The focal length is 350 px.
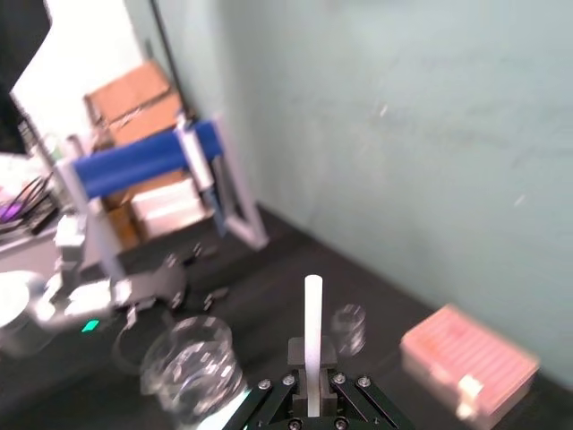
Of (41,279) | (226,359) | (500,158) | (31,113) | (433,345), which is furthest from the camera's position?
(31,113)

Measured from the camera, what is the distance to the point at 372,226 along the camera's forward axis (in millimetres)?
1033

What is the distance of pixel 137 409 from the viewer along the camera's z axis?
457mm

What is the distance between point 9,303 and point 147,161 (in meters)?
0.297

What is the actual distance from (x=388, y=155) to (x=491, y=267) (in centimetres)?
34.2

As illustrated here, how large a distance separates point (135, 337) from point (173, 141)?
1.130 ft

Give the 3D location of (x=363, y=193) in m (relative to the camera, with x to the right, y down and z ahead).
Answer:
(0.209, -0.076, 1.008)

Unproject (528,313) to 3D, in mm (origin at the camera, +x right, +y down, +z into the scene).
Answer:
(487, 191, 713)

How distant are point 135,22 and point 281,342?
244.1 cm

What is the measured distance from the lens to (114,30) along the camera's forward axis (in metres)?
2.318

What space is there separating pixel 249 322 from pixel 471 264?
0.526m

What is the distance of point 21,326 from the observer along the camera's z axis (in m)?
0.429

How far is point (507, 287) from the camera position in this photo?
732mm

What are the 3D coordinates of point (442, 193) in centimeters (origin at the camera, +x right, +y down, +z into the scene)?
(33.7, -5.9, 77.5)

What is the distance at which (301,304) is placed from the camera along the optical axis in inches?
23.07

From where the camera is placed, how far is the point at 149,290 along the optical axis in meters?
0.477

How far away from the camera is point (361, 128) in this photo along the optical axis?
35.59 inches

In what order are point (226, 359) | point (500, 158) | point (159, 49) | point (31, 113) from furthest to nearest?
point (31, 113), point (159, 49), point (500, 158), point (226, 359)

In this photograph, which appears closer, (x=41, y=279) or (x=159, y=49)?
(x=41, y=279)

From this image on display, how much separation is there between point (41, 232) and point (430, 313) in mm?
1246

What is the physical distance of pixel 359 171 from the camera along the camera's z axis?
0.979m

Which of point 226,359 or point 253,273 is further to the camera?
point 253,273

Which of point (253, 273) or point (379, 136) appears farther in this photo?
point (379, 136)
